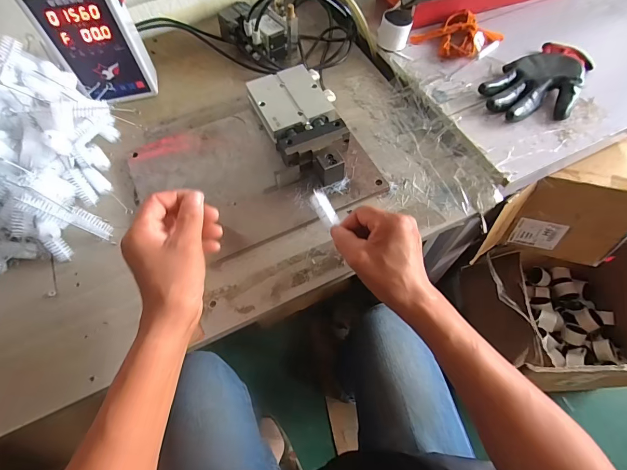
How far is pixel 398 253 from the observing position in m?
0.334

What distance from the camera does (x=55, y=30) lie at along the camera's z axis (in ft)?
1.522

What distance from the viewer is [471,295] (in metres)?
0.893

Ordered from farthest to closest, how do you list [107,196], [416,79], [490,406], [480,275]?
[480,275] > [416,79] > [107,196] > [490,406]

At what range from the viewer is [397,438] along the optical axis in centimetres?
45.4

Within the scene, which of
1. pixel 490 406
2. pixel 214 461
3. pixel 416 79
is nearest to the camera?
pixel 490 406

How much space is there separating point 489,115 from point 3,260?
68.9cm

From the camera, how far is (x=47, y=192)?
418 mm

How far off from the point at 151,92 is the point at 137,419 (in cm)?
49.4

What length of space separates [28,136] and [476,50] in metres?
0.665

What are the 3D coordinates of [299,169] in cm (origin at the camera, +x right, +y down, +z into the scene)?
(-1.9, -8.8, 46.7)

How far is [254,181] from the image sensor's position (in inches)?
19.03

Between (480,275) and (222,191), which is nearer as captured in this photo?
(222,191)

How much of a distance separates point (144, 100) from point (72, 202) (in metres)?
0.224

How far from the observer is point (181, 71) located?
0.620 meters

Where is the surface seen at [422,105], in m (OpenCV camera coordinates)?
(0.170, -0.204, 0.540)

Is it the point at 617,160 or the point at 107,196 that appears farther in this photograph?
the point at 617,160

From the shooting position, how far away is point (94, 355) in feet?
1.280

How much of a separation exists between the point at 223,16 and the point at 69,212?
0.400m

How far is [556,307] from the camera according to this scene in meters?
0.974

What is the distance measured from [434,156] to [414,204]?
3.52 inches

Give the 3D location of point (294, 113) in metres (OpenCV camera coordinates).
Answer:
(-0.027, -0.172, 0.488)
